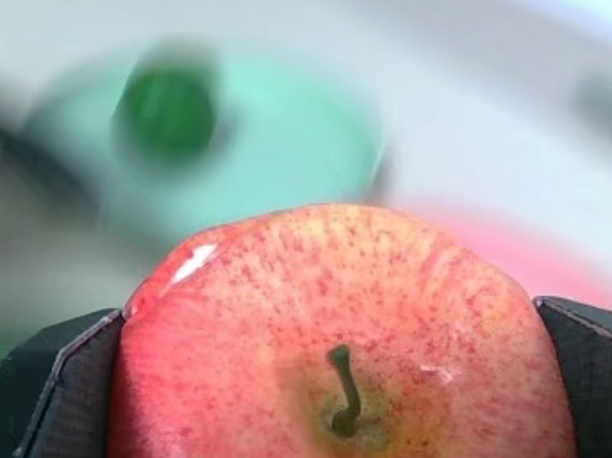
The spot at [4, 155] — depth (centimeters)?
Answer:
25.2 centimeters
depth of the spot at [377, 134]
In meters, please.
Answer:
0.409 meters
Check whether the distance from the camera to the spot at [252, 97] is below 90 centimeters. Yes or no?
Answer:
yes
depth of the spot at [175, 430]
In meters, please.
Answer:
0.078 meters
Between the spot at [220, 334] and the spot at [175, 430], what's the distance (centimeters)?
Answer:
1.3 centimeters
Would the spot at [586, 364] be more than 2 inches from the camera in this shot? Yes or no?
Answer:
yes
